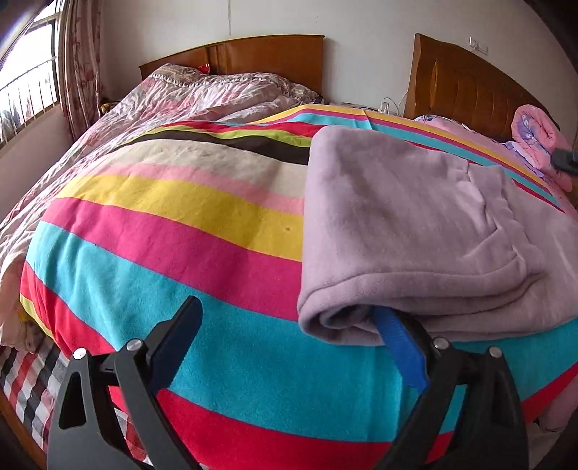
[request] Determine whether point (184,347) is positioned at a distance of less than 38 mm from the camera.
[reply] No.
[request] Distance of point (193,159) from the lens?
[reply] It's roughly 214 mm from the lens.
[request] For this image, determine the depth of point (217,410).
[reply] Close to 86 mm.
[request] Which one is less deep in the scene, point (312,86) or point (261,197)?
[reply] That's point (261,197).
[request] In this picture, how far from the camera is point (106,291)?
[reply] Close to 117 mm.
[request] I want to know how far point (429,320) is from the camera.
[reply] 94 mm, roughly.
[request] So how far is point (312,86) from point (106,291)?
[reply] roughly 1584 mm
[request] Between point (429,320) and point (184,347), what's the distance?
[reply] Just about 123 mm.
